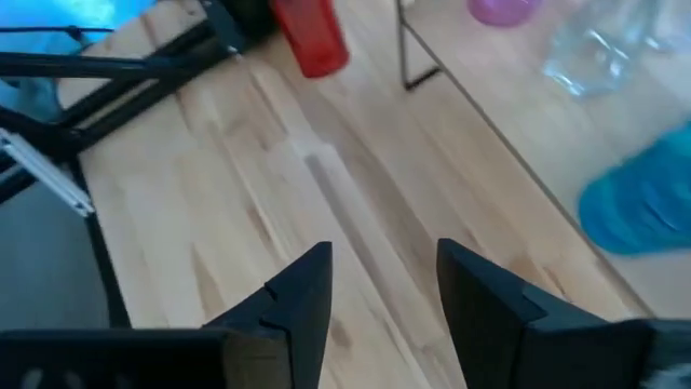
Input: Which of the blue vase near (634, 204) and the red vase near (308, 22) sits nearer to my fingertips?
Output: blue vase
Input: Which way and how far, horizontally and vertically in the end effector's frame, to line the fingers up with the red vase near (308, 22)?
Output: 5.5 cm to the left, 9.5 cm up
